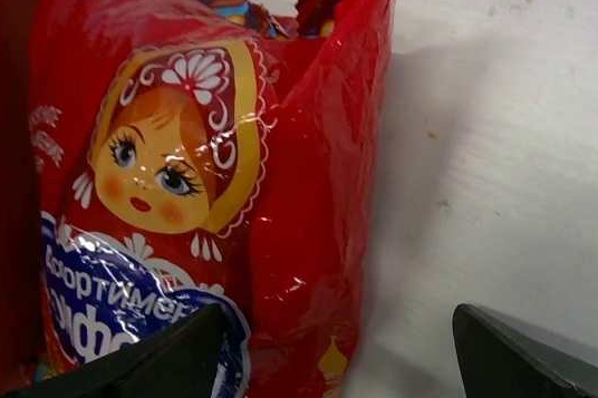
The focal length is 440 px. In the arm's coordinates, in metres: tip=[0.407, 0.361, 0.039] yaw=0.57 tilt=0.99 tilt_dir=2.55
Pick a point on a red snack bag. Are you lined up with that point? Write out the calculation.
Red snack bag: at (199, 188)
Spot straight below the gripper: (337, 315)
Error right in the picture: about -0.018 m
Error up in the picture: about 0.038 m
Picture right, in the arm's axes = (cos(yaw), sin(yaw)) = (cos(0.57), sin(0.57)) = (0.842, 0.540)
Picture up, in the arm's axes = (-sin(yaw), cos(yaw)) = (-0.540, 0.842)
Move = error right * picture right + error up * picture up = -0.018 * (0.842, 0.540) + 0.038 * (-0.540, 0.842) = (-0.036, 0.022) m
New position = tip + move = (0.407, 0.361) + (-0.036, 0.022) = (0.371, 0.383) m
Length of the move = sqrt((-0.036)^2 + 0.022^2) = 0.042 m
Lined up (within 0.02 m)? 0.042 >= 0.02, so no
